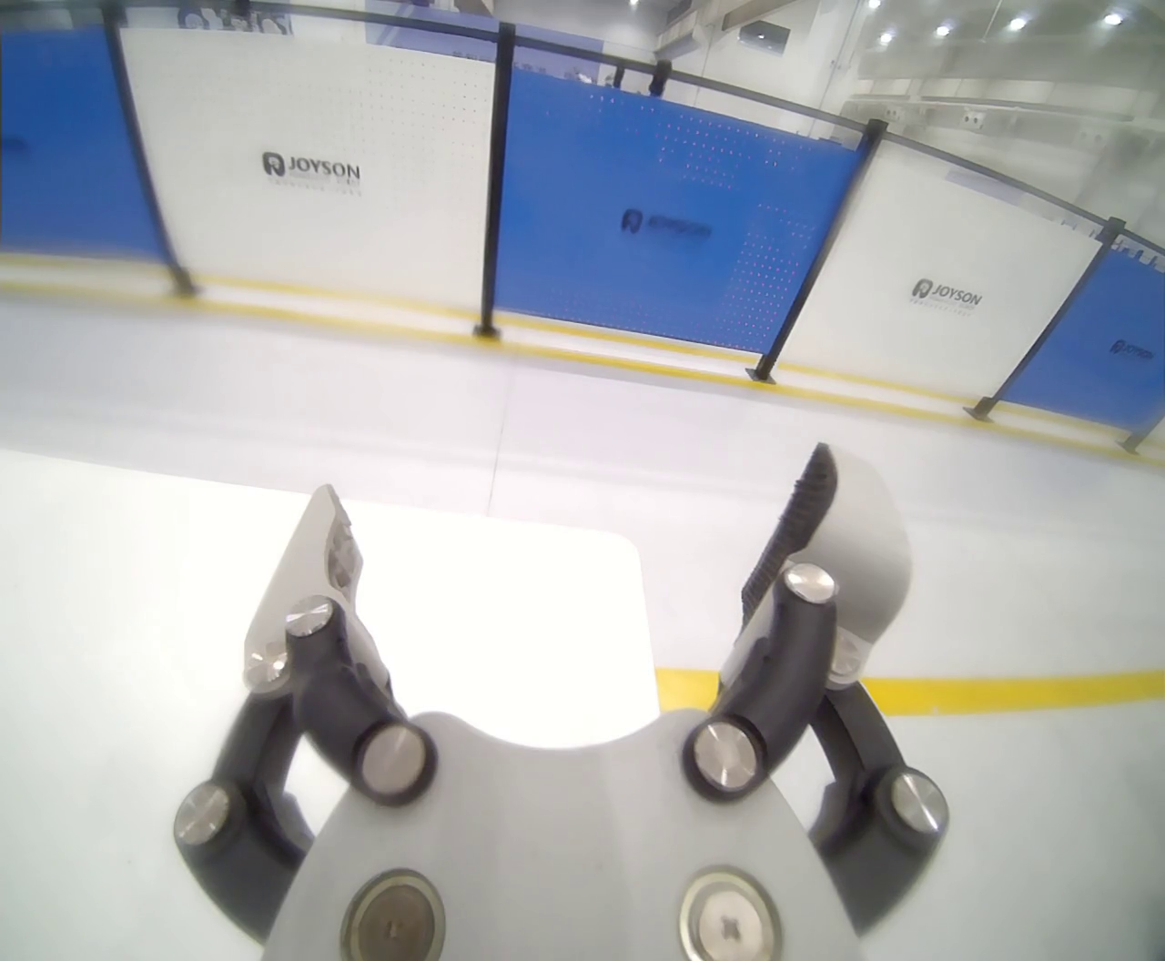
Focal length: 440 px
How wide does the white board at 220,101 measure? No need to be exact.
Answer: approximately 1.0 m
From the camera, how far is the white board at 220,101? No need to be exact.
Answer: approximately 1.5 m
